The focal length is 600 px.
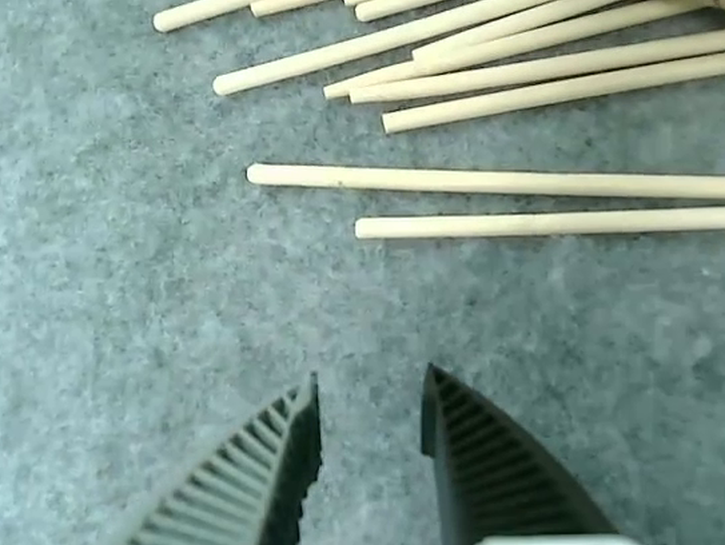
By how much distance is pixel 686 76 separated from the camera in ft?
0.543

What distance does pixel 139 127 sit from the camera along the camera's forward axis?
0.193 m

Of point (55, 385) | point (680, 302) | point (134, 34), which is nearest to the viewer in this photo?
point (680, 302)

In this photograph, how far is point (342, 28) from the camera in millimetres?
190

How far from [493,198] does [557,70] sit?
0.040 meters

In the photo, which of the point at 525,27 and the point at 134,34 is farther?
the point at 134,34

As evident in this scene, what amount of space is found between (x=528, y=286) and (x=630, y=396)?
0.038 m

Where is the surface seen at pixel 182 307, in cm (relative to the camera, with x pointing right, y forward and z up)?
(-5.2, 17.5, -1.0)

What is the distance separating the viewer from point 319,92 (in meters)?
0.186

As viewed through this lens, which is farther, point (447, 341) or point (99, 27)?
point (99, 27)

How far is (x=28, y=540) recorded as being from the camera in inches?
6.48

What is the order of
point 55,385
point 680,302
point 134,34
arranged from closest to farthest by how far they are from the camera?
point 680,302
point 55,385
point 134,34

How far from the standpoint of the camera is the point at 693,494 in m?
0.141

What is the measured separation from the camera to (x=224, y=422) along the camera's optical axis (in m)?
0.164

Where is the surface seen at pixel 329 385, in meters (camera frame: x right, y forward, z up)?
(-0.009, 0.162, -0.031)

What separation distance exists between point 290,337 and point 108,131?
90 millimetres

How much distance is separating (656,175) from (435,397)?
9.0 cm

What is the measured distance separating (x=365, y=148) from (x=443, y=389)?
84mm

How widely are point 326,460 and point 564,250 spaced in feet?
0.277

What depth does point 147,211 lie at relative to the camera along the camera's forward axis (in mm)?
185

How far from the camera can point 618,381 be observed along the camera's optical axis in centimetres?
15.1

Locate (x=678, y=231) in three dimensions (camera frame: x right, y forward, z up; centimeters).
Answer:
(8.4, 15.7, 1.1)

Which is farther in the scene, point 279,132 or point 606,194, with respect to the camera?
point 279,132
